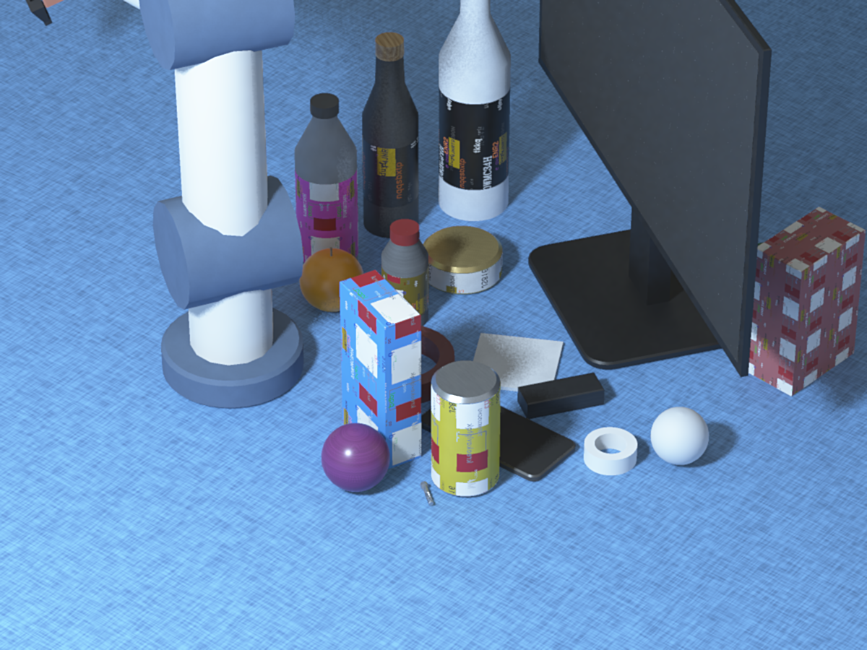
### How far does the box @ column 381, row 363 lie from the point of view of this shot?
about 3.2 meters

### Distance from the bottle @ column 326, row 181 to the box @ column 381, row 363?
about 0.3 meters

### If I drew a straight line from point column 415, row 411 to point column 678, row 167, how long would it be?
about 0.4 meters

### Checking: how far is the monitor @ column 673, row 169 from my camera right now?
about 3.3 meters

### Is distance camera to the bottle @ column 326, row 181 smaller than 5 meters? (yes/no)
yes

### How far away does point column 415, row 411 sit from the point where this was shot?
about 3.2 meters

